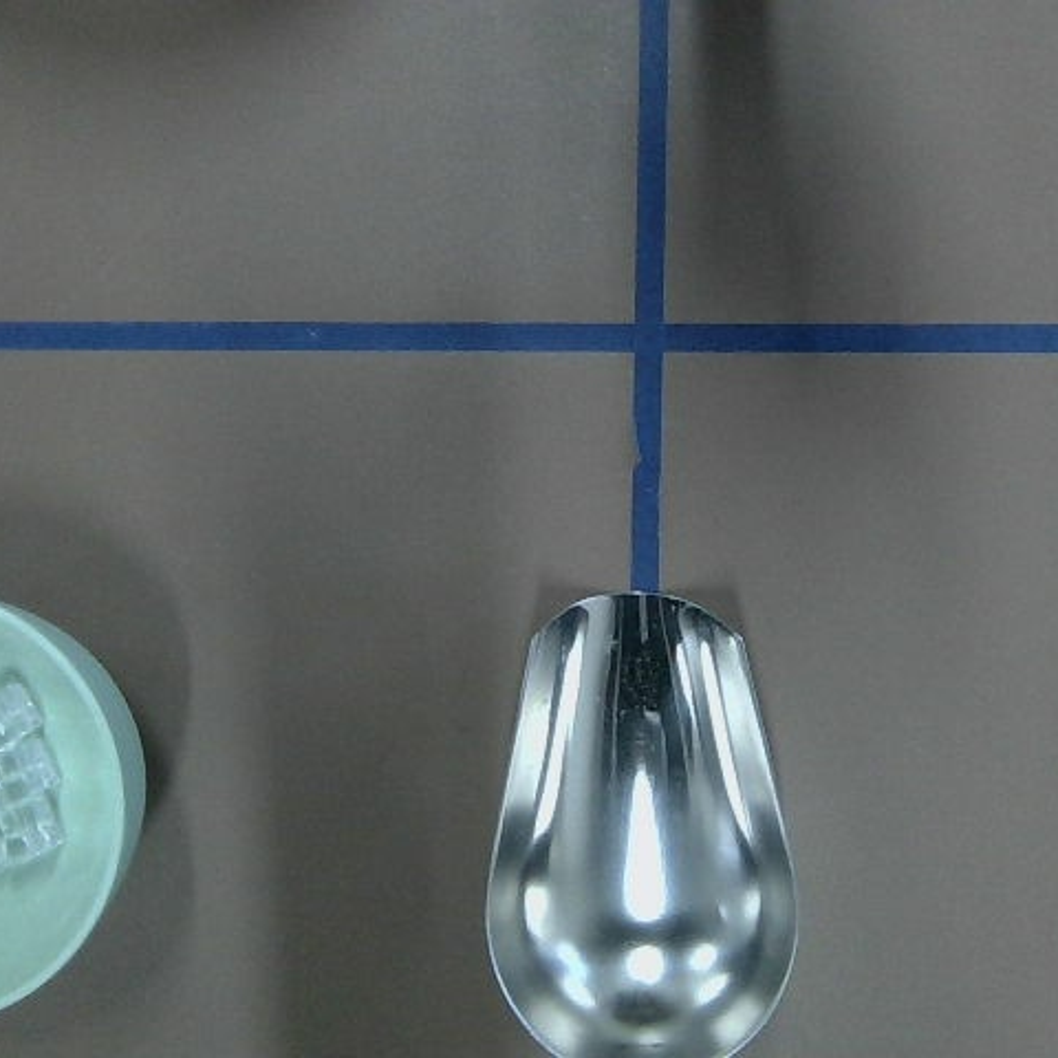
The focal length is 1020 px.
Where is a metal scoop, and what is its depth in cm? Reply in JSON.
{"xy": [642, 849], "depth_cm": 33.3}
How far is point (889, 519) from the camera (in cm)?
35.4
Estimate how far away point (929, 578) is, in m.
0.353
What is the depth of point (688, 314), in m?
0.356
